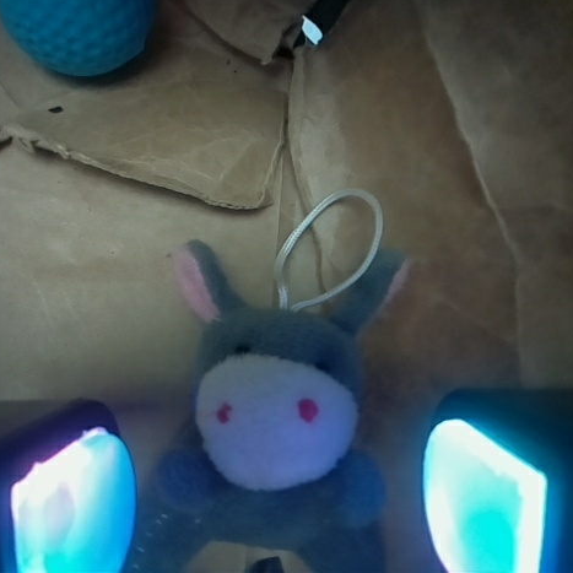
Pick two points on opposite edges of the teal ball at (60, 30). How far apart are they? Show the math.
Real size ≈ 3.5 cm
Edge pixels: (7, 30), (150, 30)
Apparent size = 150 − 7 = 143 px
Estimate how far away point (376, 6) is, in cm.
8.7
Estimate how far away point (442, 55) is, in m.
0.08
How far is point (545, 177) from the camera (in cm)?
6.7
